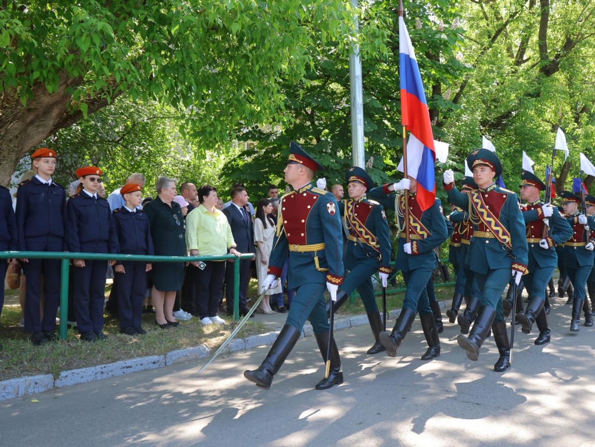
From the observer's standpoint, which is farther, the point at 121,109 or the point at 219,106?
the point at 121,109

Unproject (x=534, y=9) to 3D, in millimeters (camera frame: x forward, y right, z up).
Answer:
(19594, 7334, 6632)

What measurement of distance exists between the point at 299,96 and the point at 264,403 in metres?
8.63

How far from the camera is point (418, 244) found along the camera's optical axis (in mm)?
7020

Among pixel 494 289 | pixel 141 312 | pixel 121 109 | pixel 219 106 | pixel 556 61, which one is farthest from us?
pixel 556 61

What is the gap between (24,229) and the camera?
21.9ft

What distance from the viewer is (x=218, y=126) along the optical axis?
9180 millimetres

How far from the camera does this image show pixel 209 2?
700 centimetres

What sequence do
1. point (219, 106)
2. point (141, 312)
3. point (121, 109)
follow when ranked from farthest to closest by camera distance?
point (121, 109)
point (219, 106)
point (141, 312)

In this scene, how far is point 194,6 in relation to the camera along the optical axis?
7.29 meters

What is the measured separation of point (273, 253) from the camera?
609 centimetres

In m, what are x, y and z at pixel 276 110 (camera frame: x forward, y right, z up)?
(10.85, -0.35, 1.94)

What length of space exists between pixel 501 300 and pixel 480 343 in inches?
36.6

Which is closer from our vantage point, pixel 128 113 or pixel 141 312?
pixel 141 312

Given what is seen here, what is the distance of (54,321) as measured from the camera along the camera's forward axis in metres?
6.79

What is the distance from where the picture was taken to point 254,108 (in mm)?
10156

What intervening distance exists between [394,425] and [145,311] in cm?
568

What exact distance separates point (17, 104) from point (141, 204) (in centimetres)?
210

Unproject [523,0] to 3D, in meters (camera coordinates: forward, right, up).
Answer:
(19.03, 6.81, 6.70)

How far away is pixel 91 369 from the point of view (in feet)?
20.3

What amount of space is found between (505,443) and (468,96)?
44.3 feet

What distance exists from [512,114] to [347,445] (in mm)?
15335
